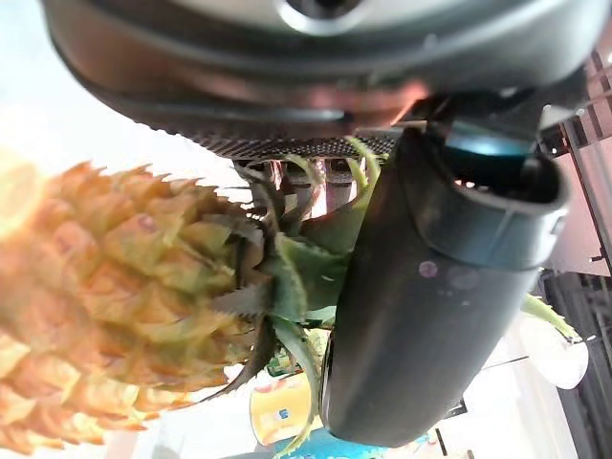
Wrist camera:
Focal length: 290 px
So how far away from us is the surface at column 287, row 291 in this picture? 9.0 centimeters.
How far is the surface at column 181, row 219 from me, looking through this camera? The surface at column 181, row 219 sits about 8.4 centimeters away.
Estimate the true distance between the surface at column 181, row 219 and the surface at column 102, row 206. Estimated: 1.9 centimeters.
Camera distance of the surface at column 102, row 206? 7.7 centimeters from the camera.
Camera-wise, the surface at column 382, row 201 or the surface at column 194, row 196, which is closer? The surface at column 382, row 201, I think.
